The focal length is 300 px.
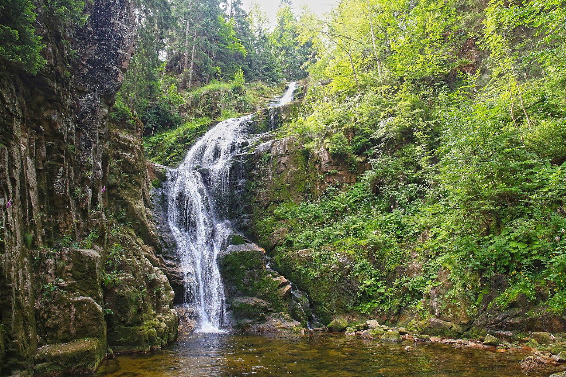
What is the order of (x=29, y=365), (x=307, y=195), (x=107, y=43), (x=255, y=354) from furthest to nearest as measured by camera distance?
1. (x=307, y=195)
2. (x=107, y=43)
3. (x=255, y=354)
4. (x=29, y=365)

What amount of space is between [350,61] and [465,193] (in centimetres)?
1188

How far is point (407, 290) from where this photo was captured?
9.22 m

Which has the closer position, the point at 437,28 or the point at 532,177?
the point at 532,177

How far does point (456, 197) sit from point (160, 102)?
24631 mm

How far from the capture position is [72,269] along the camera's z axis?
6.04 m

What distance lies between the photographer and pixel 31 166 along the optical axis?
605 centimetres

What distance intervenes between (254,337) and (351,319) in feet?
10.7

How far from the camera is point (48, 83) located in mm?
6660

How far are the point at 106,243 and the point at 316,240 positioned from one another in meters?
7.39

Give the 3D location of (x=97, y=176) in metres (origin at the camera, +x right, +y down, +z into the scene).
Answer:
(-5.43, -0.34, 8.74)

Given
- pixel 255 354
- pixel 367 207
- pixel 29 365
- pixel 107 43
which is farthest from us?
pixel 367 207

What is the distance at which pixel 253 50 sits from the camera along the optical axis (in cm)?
3828

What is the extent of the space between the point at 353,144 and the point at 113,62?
34.5 ft

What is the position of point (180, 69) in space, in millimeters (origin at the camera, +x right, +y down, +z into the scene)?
(-11212, -13077, 32656)

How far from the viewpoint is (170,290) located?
9.57m

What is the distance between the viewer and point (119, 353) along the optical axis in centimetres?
675

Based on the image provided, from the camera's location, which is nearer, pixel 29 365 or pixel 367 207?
pixel 29 365

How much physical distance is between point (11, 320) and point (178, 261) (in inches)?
306

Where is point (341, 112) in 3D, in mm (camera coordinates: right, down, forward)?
(2982, -3876, 15258)

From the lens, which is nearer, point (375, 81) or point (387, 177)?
point (387, 177)

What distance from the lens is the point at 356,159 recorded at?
14.3 meters

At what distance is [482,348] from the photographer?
250 inches
